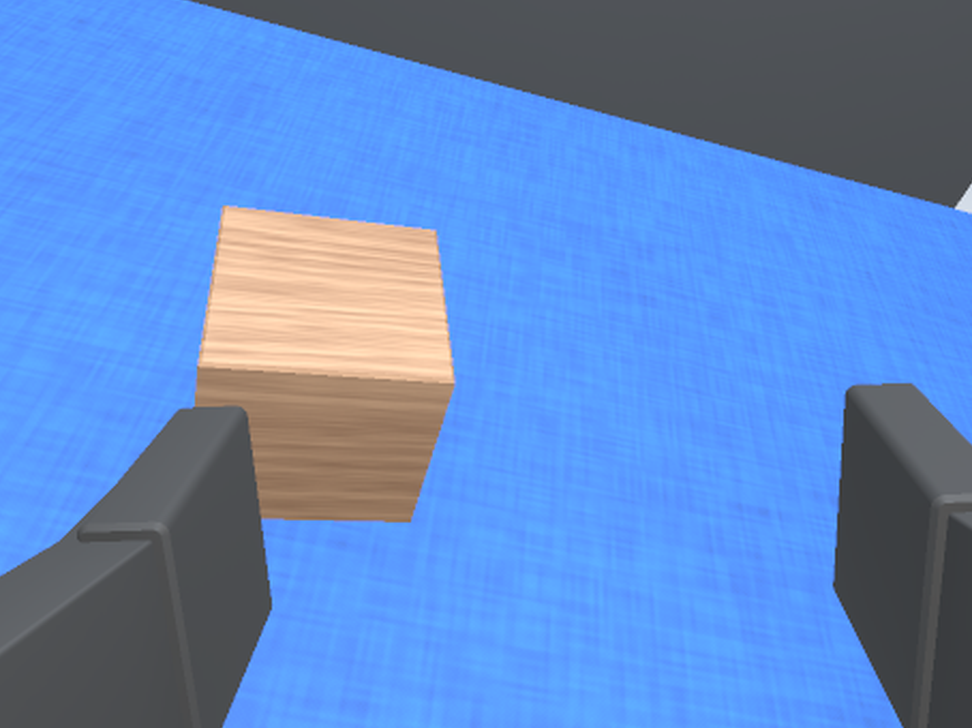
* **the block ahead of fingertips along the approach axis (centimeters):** 5
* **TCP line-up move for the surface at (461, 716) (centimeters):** 1 to the left / 6 down
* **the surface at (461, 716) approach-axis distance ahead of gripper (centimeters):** 3
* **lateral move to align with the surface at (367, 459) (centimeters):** 3 to the left
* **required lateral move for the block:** left
